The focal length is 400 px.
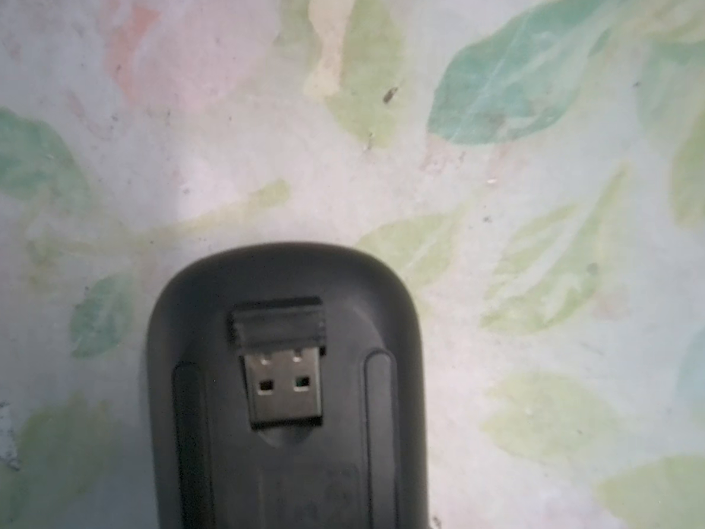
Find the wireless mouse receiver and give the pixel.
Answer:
[282,369]

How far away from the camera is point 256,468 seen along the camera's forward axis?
0.066 meters

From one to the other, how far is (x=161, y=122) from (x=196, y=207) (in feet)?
0.064

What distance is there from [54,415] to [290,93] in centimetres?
9.0

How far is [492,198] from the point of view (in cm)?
9.7

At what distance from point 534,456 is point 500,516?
0.051 ft

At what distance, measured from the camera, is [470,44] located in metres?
0.098

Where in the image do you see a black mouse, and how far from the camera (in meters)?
(289, 468), 0.067 meters

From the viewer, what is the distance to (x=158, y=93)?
0.300ft

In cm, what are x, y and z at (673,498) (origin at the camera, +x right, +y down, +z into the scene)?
(7.4, 5.1, 9.7)

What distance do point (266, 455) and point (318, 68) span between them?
0.078 m

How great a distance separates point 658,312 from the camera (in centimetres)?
9.9

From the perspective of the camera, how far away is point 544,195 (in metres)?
0.098

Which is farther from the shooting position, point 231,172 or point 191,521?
point 231,172

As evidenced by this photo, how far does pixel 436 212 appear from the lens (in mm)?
96

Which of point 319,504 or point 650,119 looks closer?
point 319,504

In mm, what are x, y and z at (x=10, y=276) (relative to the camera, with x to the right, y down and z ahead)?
(-81, 2, 86)

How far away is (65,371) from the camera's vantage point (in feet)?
0.280

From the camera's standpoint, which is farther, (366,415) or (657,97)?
(657,97)
